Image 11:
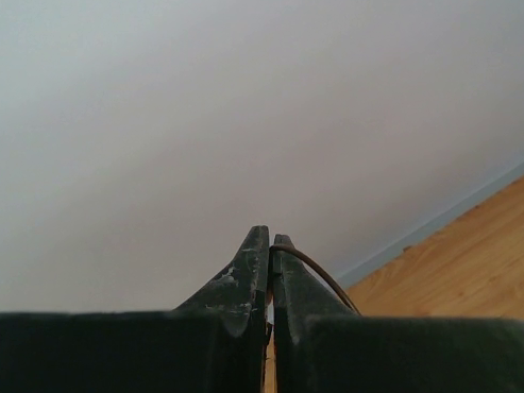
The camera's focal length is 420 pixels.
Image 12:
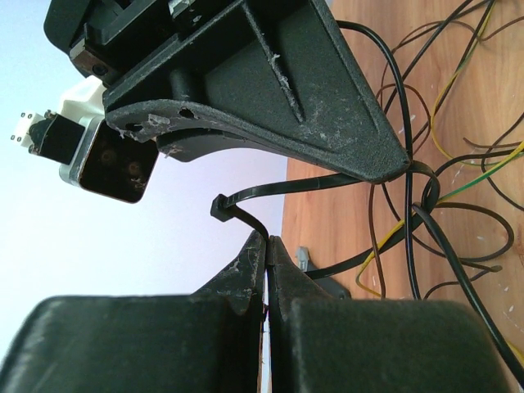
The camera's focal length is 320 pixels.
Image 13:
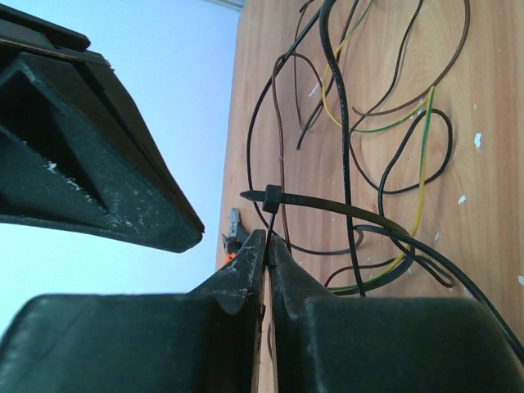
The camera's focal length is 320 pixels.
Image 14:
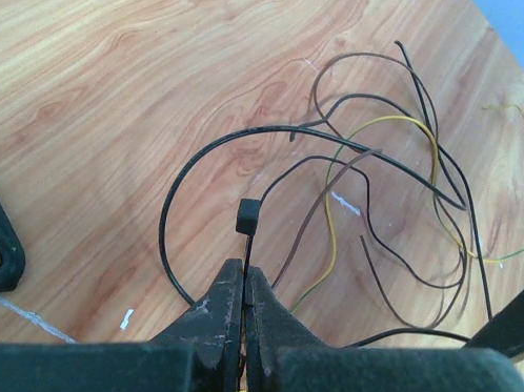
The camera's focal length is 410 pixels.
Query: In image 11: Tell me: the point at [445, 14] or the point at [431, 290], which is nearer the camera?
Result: The nearer one is the point at [445, 14].
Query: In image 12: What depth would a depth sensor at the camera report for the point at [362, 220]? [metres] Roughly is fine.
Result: 0.36 m from the camera.
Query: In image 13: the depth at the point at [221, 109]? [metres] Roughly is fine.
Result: The depth is 0.72 m.
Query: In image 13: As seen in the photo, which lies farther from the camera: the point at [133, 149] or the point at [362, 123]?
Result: Looks like the point at [362, 123].
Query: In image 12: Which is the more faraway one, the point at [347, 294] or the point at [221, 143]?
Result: It's the point at [347, 294].
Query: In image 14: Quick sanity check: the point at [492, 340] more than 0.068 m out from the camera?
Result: Yes.
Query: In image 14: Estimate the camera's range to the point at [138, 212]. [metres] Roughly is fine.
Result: It's roughly 0.19 m from the lens.
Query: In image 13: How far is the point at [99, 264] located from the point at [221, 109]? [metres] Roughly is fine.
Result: Just about 0.41 m.
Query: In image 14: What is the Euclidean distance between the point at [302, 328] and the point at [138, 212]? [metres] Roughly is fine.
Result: 0.13 m
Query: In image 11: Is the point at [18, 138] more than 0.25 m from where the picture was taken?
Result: Yes.
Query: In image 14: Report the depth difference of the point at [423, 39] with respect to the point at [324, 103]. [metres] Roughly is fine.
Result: by 0.11 m
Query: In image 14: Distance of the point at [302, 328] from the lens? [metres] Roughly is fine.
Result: 0.09 m or so.
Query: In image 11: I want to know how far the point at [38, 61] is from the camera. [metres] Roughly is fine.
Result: 0.30 m.
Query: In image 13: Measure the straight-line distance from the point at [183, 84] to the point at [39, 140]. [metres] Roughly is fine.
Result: Around 0.65 m.
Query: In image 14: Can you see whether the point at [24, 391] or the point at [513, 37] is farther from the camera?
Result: I'd go with the point at [513, 37].
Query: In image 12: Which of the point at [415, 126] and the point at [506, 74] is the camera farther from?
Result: The point at [415, 126] is further.
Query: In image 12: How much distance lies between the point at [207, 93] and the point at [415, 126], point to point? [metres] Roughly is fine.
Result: That's roughly 0.23 m.
